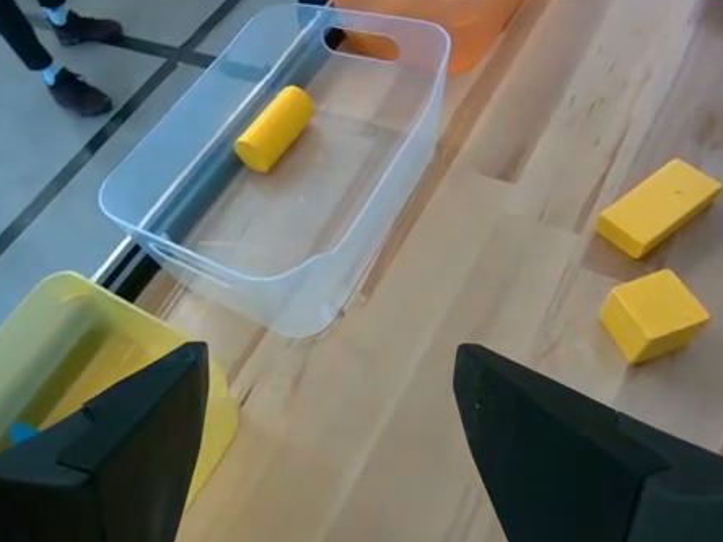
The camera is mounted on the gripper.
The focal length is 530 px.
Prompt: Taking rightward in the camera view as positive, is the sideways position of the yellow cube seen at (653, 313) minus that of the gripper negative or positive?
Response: positive

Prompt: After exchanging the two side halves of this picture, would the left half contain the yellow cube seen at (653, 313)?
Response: yes

